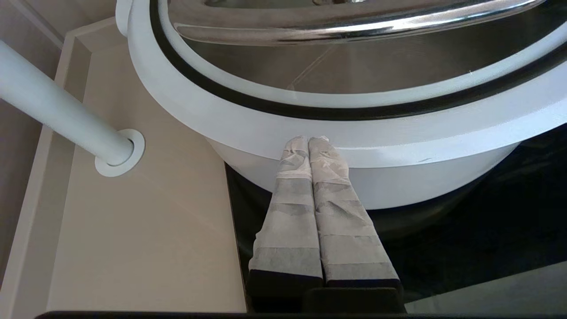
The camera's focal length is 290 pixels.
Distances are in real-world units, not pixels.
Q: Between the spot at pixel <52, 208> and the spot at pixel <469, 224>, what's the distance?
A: My estimate is 37 cm.
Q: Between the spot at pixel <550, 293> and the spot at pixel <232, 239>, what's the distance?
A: My estimate is 23 cm.
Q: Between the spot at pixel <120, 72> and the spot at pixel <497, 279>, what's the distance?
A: My estimate is 45 cm.
